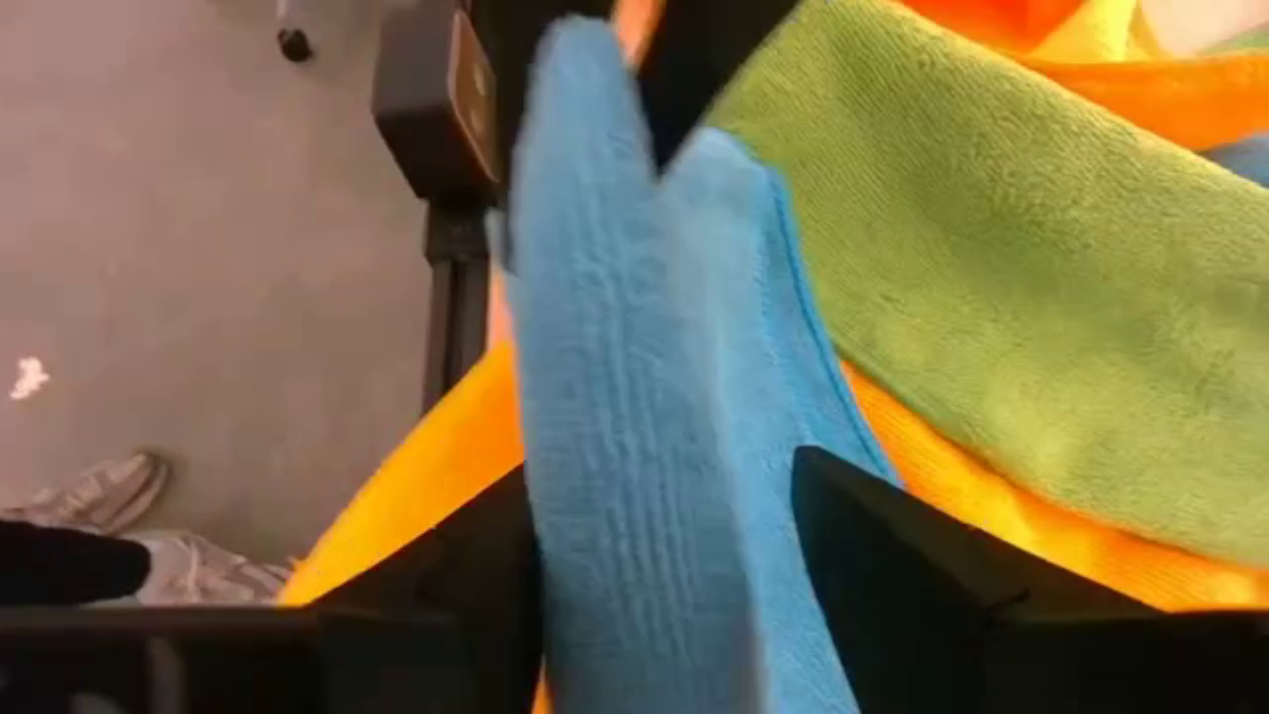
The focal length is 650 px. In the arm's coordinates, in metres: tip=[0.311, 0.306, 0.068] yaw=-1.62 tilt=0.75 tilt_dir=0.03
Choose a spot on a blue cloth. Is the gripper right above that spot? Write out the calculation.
Blue cloth: pixel (681, 377)
Going straight down, the gripper lands at: (688, 470)
Offset right in the picture ≈ -0.001 m
Offset up in the picture ≈ 0.002 m
Picture right, in the arm's axes = (cos(yaw), sin(yaw)) = (cos(-1.62), sin(-1.62)) = (-0.049, -0.999)
Picture up, in the arm's axes = (-sin(yaw), cos(yaw)) = (0.999, -0.049)
Move = offset right * picture right + offset up * picture up = -0.001 * (-0.049, -0.999) + 0.002 * (0.999, -0.049) = (0.002, 0.001) m
Target = tip + move = (0.311, 0.306) + (0.002, 0.001) = (0.313, 0.307) m
Distance to move = sqrt(0.002^2 + 0.001^2) = 0.002 m
Lined up (within 0.02 m)? 0.002 < 0.02, so yes
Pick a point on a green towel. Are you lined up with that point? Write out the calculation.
Green towel: pixel (1038, 248)
Going straight down, the gripper lands at: (688, 470)
Offset right in the picture ≈ 0.101 m
Offset up in the picture ≈ 0.074 m
Picture right, in the arm's axes = (cos(yaw), sin(yaw)) = (cos(-1.62), sin(-1.62)) = (-0.049, -0.999)
Picture up, in the arm's axes = (-sin(yaw), cos(yaw)) = (0.999, -0.049)
Move = offset right * picture right + offset up * picture up = 0.101 * (-0.049, -0.999) + 0.074 * (0.999, -0.049) = (0.069, -0.105) m
Target = tip + move = (0.311, 0.306) + (0.069, -0.105) = (0.380, 0.201) m
Distance to move = sqrt(0.069^2 + (-0.105)^2) = 0.126 m
Lined up (within 0.02 m)? 0.126 >= 0.02, so no
